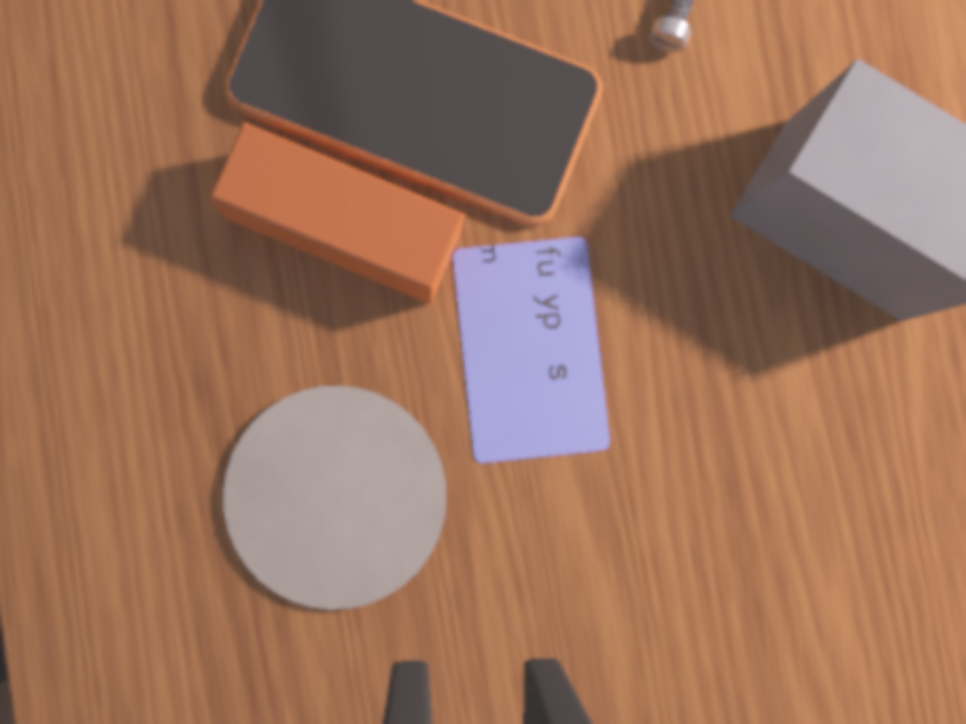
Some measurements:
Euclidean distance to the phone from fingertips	26.9 centimeters
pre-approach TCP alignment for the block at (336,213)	3.5 centimeters to the left, 8.0 centimeters up
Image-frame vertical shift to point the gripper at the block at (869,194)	up
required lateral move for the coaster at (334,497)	left
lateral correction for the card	right
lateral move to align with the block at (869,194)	15.0 centimeters to the right
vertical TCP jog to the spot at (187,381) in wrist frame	1.5 centimeters up
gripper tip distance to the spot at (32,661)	26.6 centimeters
